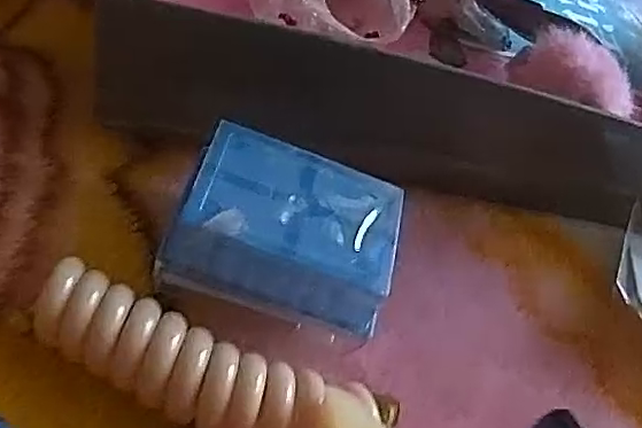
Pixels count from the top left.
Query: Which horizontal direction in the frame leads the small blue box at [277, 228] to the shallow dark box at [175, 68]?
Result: left
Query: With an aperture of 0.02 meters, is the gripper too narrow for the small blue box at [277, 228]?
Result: Yes
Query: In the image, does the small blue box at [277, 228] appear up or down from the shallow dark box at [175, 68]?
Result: down
